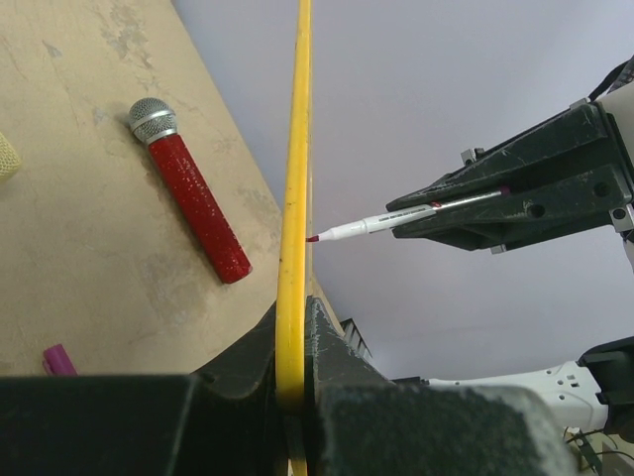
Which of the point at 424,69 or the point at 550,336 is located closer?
the point at 424,69

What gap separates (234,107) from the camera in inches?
28.70

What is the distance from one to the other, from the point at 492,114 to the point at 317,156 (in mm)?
310

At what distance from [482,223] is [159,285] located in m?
0.304

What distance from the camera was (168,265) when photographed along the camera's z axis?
405 millimetres

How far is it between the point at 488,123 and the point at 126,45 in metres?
0.558

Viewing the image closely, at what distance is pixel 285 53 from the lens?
691 mm

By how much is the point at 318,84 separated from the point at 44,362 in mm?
591

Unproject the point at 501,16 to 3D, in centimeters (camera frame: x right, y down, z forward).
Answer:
(27.8, -35.0, 59.5)

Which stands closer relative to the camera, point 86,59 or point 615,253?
point 86,59

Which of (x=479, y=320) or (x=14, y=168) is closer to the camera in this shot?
(x=14, y=168)

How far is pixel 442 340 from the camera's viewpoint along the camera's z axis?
2.553 ft

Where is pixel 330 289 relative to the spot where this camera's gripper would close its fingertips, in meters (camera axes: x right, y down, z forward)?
(0.022, 0.074, 0.650)

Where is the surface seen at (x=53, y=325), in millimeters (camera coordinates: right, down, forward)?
(-194, 61, 275)

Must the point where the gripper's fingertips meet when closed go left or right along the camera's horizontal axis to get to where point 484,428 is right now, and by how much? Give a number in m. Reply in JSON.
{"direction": "right", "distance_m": 0.021}

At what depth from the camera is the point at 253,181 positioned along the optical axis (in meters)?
0.672

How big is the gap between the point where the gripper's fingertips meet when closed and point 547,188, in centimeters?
16.4

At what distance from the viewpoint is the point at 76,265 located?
1.017ft

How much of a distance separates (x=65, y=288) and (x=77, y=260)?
0.028 meters

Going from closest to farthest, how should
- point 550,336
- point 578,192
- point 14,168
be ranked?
point 578,192 → point 14,168 → point 550,336

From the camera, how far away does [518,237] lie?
0.810 ft

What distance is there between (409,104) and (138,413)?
70.3 cm

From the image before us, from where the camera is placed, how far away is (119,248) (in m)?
0.356

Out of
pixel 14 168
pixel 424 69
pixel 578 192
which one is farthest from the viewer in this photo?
pixel 424 69

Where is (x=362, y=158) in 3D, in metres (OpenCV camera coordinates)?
(0.071, -0.152, 0.711)

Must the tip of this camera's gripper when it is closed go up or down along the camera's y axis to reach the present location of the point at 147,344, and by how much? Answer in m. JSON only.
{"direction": "down", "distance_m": 0.067}

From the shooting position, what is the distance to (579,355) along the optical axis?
72.6 cm
